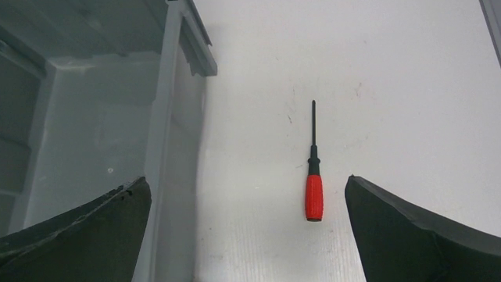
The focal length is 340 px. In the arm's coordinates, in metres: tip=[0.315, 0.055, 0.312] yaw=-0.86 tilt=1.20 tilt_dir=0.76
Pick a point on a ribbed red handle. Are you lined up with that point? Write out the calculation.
Ribbed red handle: pixel (313, 181)
Spot straight below the gripper: (279, 227)
Offset right in the image: about 0.045 m
Offset up in the image: about 0.054 m
Image right, in the arm's axes = (cos(yaw), sin(yaw)) = (cos(-0.86), sin(-0.86)) = (0.652, -0.758)
Image up, in the arm's axes = (-sin(yaw), cos(yaw)) = (0.758, 0.652)
Move = offset right * image right + offset up * image up = 0.045 * (0.652, -0.758) + 0.054 * (0.758, 0.652) = (0.070, 0.001) m
New position = tip + move = (0.315, 0.055) + (0.070, 0.001) = (0.385, 0.056) m
Distance to move = sqrt(0.070^2 + 0.001^2) = 0.070 m
Lined up (within 0.02 m)? 0.070 >= 0.02, so no
